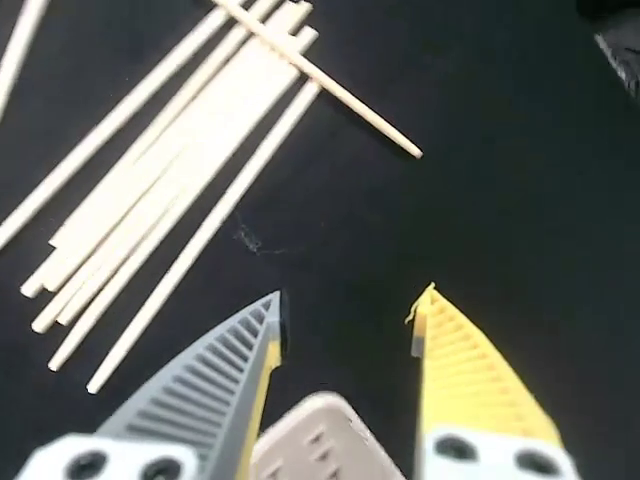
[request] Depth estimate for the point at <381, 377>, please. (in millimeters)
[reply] Around 269 mm
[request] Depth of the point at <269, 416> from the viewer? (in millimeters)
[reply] Around 251 mm
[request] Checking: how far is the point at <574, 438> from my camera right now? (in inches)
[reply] Around 12.4 in
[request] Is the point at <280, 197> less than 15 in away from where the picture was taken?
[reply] Yes
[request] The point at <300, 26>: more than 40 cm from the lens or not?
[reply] No
